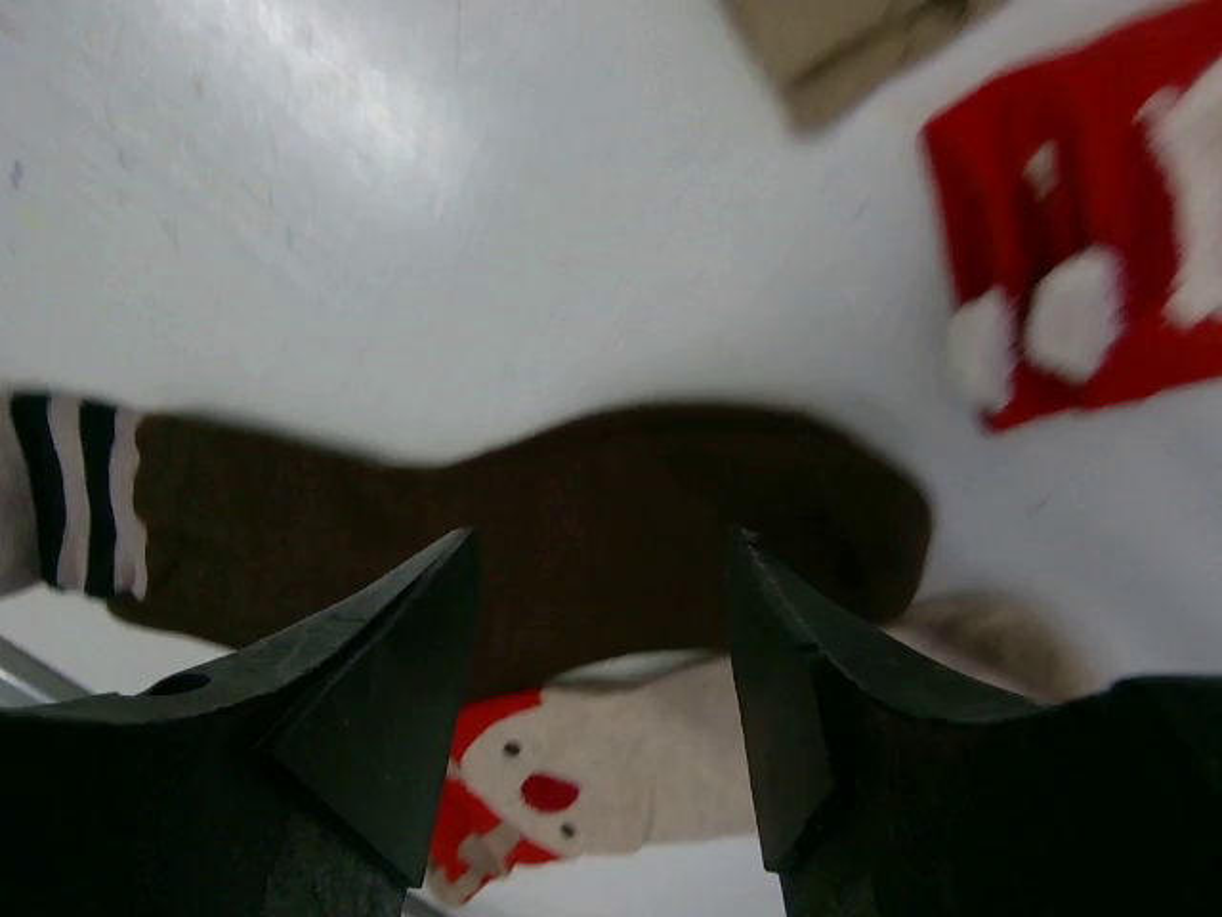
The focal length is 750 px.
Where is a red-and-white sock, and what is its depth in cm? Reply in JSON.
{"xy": [1075, 167], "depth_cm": 15.5}
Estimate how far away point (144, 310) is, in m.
0.213
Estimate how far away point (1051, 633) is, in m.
0.211
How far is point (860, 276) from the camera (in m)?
0.179
